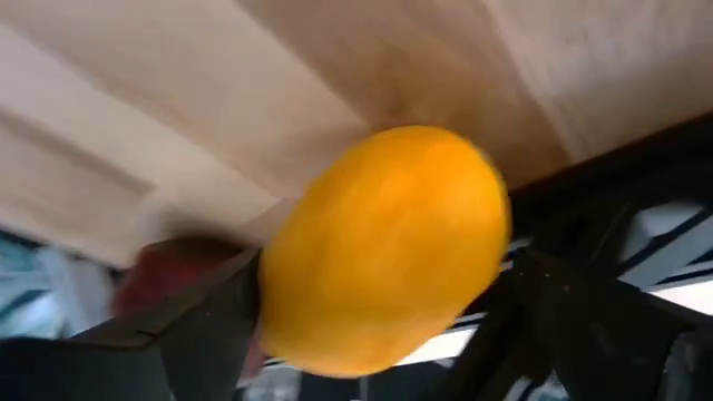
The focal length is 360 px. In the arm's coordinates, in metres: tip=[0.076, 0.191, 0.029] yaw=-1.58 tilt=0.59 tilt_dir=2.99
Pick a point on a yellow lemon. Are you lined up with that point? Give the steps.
Yellow lemon: at (383, 251)
Spot straight below the gripper: (399, 262)
Error right in the image ~ -0.005 m
Error up in the image ~ 0.018 m
Image right, in the arm's axes = (cos(yaw), sin(yaw)) = (cos(-1.58), sin(-1.58)) = (-0.009, -1.000)
Image up, in the arm's axes = (-sin(yaw), cos(yaw)) = (1.000, -0.009)
Move = error right * image right + error up * image up = -0.005 * (-0.009, -1.000) + 0.018 * (1.000, -0.009) = (0.018, 0.005) m
Goal = tip + move = (0.076, 0.191) + (0.018, 0.005) = (0.094, 0.196) m
Distance to move = sqrt(0.018**2 + 0.005**2) = 0.019 m
Lined up (within 0.02 m)? 0.019 < 0.02, so yes
